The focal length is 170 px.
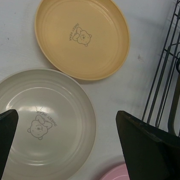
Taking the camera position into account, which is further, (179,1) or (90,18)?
(179,1)

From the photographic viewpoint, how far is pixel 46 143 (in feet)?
0.939

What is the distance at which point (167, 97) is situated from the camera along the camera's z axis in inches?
16.21

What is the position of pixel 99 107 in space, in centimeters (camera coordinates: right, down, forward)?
(1.8, 3.6, 34.1)

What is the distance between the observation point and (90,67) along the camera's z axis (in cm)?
34.5

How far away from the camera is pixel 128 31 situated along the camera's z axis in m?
0.374

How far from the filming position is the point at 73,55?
33.6cm

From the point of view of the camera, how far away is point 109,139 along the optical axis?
337mm

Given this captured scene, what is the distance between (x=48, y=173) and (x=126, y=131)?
0.209 m

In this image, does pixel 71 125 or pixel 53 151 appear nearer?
pixel 53 151

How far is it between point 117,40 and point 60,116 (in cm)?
20.8

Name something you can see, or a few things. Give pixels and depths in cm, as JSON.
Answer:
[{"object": "yellow-orange plate", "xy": [81, 31], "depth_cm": 35.2}, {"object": "cream plate", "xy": [36, 126], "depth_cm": 28.5}]

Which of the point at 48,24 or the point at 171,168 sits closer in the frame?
the point at 171,168

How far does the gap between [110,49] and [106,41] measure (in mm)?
20

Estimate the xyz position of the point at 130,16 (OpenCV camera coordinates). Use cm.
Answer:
(9.5, -17.5, 41.3)

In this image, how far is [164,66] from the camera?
0.425 m

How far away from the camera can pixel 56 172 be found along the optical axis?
27.8 cm

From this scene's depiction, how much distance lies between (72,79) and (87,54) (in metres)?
0.075
